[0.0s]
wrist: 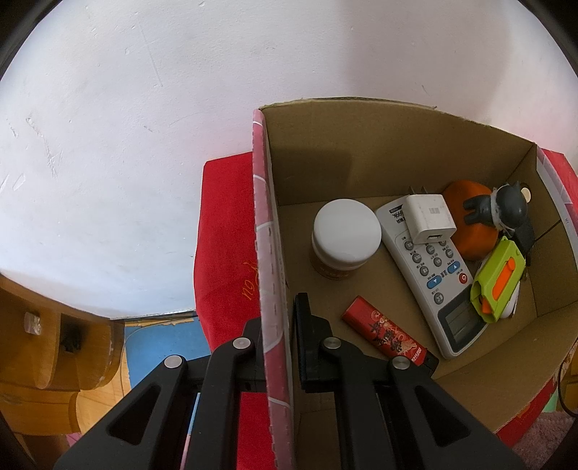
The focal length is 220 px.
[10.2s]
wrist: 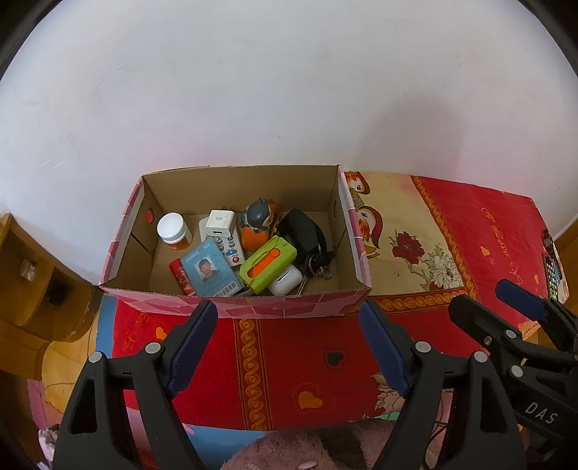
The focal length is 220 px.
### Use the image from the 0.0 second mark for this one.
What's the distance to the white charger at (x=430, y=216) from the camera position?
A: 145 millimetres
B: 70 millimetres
A

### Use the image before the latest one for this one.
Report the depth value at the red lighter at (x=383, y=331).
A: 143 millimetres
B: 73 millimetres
A

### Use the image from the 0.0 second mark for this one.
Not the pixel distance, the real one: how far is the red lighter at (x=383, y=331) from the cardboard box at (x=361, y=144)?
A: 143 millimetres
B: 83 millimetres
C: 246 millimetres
A

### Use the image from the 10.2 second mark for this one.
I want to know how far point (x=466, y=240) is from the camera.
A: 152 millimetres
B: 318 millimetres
B

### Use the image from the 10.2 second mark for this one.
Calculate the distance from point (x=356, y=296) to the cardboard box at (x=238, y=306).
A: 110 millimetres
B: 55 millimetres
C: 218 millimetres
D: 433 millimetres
A

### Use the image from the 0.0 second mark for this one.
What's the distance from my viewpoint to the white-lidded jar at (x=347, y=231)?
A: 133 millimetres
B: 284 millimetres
A

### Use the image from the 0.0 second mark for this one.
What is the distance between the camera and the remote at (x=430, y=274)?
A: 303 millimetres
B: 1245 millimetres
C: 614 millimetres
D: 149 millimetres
D

